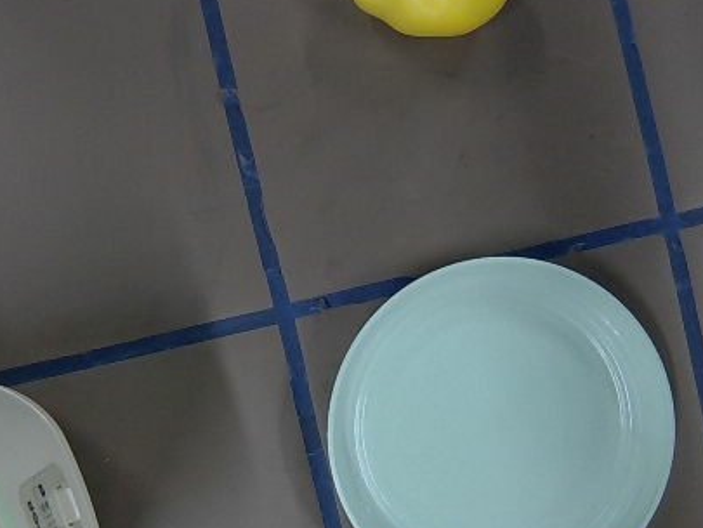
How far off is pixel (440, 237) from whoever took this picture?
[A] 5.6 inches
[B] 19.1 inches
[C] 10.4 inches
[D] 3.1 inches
[B] 19.1 inches
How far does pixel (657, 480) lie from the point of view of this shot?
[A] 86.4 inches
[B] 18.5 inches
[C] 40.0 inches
[B] 18.5 inches
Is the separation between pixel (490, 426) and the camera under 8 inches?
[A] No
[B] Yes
[A] No
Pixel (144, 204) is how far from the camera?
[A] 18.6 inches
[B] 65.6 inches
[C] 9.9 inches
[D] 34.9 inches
[A] 18.6 inches
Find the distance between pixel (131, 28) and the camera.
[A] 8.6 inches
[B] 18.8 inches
[B] 18.8 inches
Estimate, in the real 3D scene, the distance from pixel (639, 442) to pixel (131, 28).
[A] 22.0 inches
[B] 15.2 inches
[B] 15.2 inches
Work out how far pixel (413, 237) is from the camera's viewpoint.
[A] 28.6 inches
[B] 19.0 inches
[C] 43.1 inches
[B] 19.0 inches
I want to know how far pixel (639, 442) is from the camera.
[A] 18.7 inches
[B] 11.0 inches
[A] 18.7 inches
